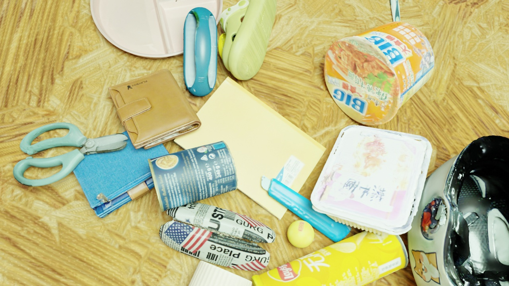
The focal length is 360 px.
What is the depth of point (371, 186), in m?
0.51
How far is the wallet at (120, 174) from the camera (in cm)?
55.4
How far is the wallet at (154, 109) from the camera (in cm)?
57.1
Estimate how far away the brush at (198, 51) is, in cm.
58.7
